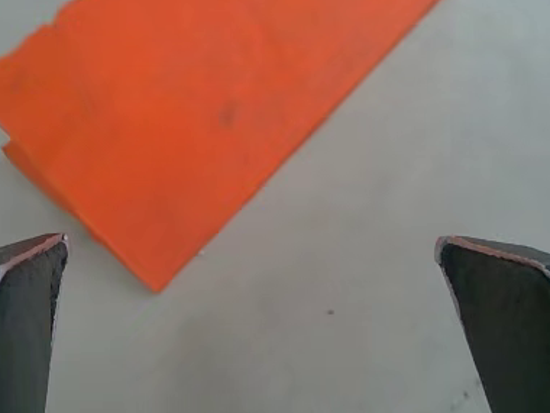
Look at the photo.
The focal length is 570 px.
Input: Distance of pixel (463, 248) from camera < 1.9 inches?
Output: no
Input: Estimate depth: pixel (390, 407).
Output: approximately 5.4 inches
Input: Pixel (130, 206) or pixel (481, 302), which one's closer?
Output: pixel (481, 302)
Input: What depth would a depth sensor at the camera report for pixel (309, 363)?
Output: approximately 5.7 inches
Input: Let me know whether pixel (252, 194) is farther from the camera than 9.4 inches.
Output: no
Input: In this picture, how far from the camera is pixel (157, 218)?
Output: approximately 6.5 inches
